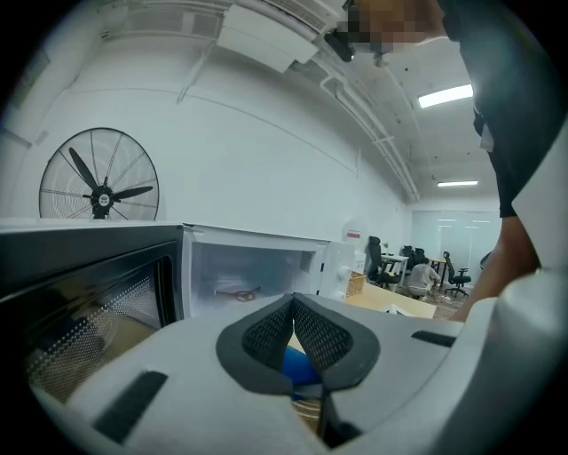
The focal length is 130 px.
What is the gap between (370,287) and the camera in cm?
67.8

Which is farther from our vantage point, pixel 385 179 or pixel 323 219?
pixel 385 179

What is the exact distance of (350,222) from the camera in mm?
1848

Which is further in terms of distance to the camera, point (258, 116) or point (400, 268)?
point (400, 268)

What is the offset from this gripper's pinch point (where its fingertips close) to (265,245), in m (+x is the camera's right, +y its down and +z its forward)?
(-0.053, -0.015, 0.160)

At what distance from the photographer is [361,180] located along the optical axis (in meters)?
2.175

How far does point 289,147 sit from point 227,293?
151.6cm

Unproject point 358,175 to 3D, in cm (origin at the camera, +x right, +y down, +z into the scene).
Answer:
(123.0, -90.4, 211.2)

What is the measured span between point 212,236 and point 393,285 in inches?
131.79

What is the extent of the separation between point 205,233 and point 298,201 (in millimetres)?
1339

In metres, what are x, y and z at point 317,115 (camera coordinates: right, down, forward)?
(0.425, -1.603, 1.589)

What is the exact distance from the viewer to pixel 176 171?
2.813 feet

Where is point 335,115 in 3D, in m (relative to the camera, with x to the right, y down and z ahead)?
(0.784, -1.862, 1.782)

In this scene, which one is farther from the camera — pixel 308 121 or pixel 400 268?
pixel 400 268

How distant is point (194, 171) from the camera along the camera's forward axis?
37.10 inches

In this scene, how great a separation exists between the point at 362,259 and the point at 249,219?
5.395 feet

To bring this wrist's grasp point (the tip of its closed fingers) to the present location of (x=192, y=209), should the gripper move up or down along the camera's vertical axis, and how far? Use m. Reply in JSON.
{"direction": "up", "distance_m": 0.200}

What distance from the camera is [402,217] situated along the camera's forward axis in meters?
3.608

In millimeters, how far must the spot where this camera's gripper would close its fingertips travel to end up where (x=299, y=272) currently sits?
289

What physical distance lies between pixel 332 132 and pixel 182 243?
7.602 ft

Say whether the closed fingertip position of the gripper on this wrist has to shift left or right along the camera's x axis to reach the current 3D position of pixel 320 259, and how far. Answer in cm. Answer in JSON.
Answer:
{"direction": "right", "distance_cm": 8.0}

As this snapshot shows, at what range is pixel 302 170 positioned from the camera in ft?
4.907

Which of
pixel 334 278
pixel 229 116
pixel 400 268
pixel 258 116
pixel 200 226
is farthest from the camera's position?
pixel 400 268

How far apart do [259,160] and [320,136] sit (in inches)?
40.86

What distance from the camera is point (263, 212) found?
1286 mm

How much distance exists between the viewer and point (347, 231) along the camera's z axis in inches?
73.29

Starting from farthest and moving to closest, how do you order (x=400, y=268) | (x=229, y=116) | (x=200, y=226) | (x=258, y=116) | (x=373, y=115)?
(x=400, y=268) → (x=373, y=115) → (x=258, y=116) → (x=229, y=116) → (x=200, y=226)
